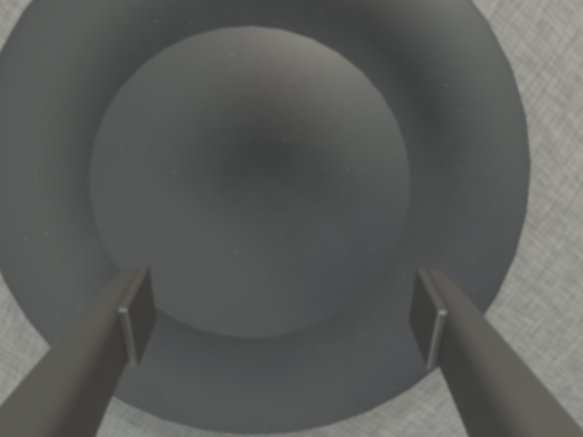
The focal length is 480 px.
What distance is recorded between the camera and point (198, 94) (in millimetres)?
174

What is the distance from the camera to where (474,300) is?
0.635ft

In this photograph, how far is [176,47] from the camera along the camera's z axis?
0.17m

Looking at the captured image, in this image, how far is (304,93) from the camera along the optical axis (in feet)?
0.57

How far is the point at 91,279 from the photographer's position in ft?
0.63

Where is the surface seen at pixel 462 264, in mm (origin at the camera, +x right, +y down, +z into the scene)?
(70, 19, 191)

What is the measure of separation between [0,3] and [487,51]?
0.640 feet

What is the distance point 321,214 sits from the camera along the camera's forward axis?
0.19m

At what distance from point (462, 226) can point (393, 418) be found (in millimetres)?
110

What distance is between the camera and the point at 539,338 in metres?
0.22

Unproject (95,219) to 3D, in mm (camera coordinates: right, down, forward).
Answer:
(-80, 1, 188)

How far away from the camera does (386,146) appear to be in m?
0.18
